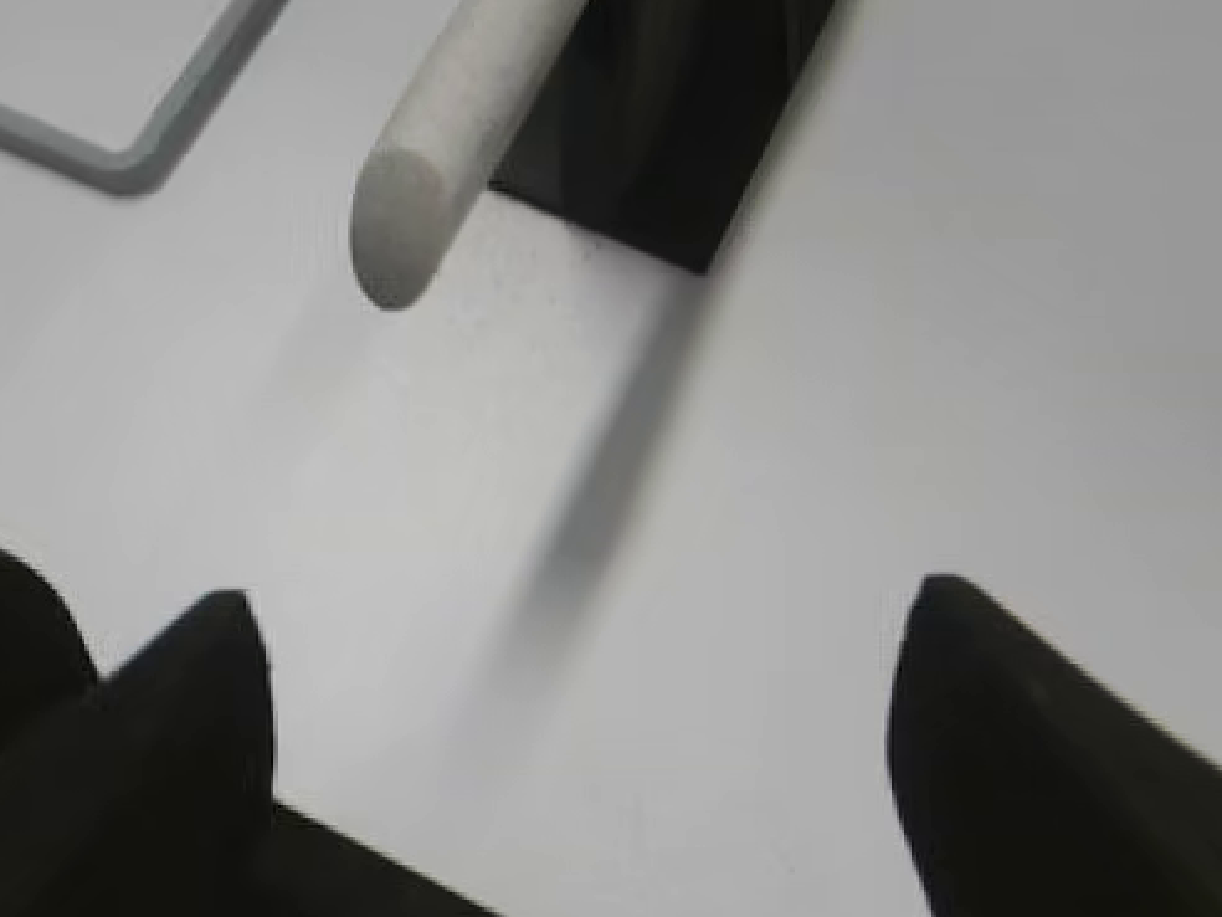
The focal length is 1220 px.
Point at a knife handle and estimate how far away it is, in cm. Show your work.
Position in the image: (475, 113)
Opposite edges: (433, 45), (532, 103)
Size in pixels = sqrt((532 - 433)^2 + (103 - 45)^2) = 115 px
Real size ≈ 2.1 cm
Distance = focal length * real size / size in pixels = 1220 * 2.1 / 115 = 22.3 cm
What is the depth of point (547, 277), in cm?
37.4
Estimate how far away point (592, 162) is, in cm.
34.9
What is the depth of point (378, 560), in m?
0.337
